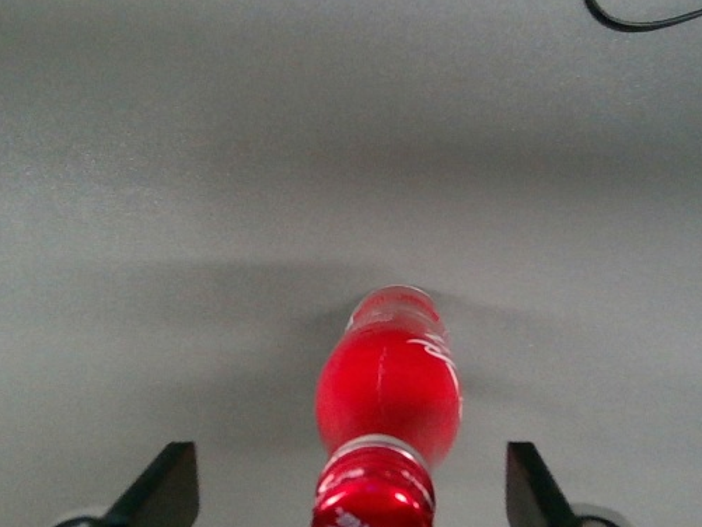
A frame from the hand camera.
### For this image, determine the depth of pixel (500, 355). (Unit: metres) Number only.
0.285

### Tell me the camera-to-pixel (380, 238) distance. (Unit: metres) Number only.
0.286

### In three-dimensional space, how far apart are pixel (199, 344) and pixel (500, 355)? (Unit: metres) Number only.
0.164

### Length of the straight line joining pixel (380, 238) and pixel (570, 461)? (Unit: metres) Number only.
0.160

